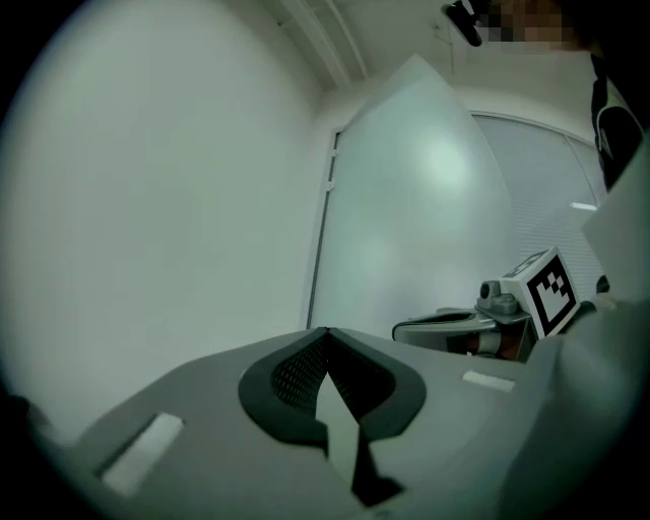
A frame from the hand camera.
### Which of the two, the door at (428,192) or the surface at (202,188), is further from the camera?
The door at (428,192)

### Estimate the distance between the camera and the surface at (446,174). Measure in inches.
About 27.1 inches

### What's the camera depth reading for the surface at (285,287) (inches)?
About 33.9 inches

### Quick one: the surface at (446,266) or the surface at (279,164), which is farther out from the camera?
The surface at (279,164)

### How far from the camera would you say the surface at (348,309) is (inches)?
About 31.0 inches

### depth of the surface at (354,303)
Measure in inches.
About 30.8 inches

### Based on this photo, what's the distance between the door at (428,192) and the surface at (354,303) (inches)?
About 29.1 inches

